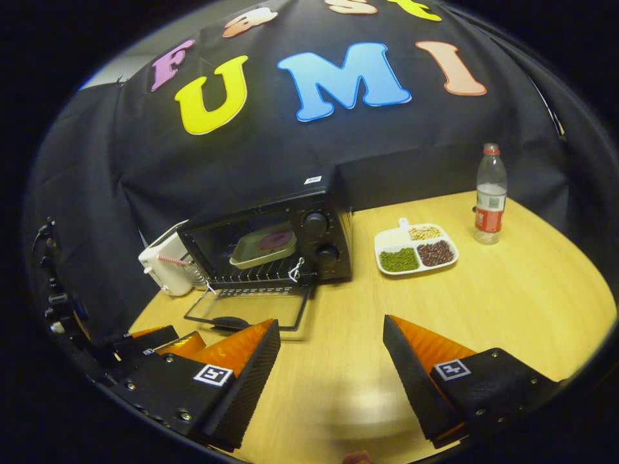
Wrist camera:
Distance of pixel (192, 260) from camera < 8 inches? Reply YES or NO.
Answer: NO
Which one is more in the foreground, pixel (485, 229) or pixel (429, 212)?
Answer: pixel (485, 229)
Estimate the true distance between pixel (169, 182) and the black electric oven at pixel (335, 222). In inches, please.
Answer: 28.0
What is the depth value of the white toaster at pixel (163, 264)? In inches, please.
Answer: 17.5
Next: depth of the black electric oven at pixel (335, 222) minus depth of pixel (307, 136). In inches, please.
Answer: -8.0
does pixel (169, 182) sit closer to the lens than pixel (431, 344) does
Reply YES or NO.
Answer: NO
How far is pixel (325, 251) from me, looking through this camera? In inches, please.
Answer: 13.0
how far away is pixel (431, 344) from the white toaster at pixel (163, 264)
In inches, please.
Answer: 23.0
